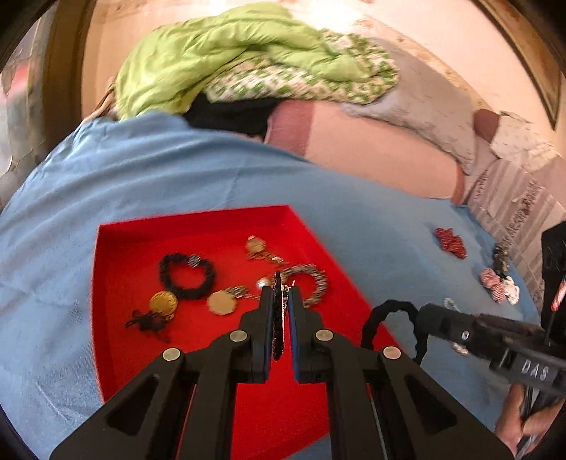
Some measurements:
depth of the spot at pixel (367, 178)
Give it in centimeters.
Answer:
59.9cm
Along the viewing direction, how far away is the spot at pixel (232, 206), in centimeters?
Answer:
31.0cm
What's the depth to the spot at pixel (186, 224), in centimeters?
Answer:
22.7cm
